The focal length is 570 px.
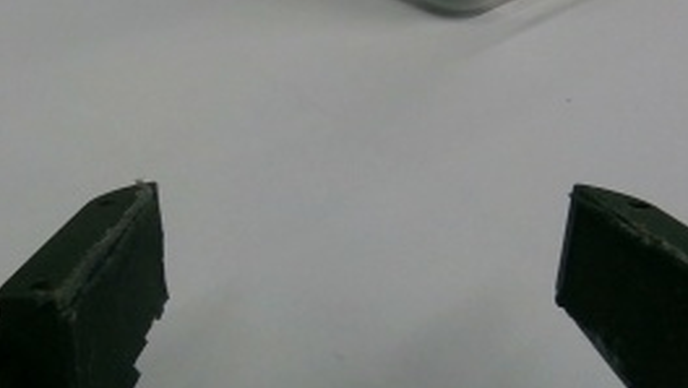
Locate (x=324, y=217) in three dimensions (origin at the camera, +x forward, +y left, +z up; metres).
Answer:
(0.197, 0.007, -0.008)

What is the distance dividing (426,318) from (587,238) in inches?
3.20

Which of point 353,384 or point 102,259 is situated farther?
point 353,384

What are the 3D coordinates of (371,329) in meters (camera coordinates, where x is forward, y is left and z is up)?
(0.163, -0.008, -0.039)

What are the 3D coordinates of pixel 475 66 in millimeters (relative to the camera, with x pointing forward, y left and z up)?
(275, -63, 62)

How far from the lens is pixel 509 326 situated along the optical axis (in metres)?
0.165

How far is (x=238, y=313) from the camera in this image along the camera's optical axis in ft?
0.546

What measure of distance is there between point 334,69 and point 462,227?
11.5cm

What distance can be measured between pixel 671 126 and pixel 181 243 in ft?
0.663

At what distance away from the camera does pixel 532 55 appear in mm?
284

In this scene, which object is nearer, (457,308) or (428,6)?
(457,308)

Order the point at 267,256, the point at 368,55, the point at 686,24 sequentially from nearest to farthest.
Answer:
the point at 267,256 < the point at 368,55 < the point at 686,24

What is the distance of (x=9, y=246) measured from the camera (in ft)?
0.604

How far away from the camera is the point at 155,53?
0.929 ft

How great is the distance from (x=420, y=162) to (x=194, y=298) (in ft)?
0.327

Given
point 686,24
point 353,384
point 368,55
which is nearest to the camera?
point 353,384

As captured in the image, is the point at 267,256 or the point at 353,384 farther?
the point at 267,256

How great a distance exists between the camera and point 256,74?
26.8 cm

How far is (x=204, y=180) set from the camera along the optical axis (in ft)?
0.689

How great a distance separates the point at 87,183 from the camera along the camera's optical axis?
0.208m

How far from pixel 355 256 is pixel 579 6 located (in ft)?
0.762

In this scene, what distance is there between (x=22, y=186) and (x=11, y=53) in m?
0.115

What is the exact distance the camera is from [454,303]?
0.171 metres
